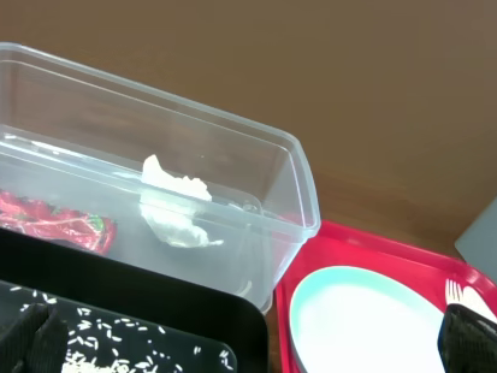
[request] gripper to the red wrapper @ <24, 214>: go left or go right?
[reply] Left, as far as I can tell.
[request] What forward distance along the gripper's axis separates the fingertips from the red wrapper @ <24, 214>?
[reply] Something like 19.3 centimeters.
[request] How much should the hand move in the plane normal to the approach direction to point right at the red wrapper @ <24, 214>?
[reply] Shift 18.0 centimeters to the left and 8.2 centimeters down.
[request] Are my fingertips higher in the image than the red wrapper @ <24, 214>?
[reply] No.
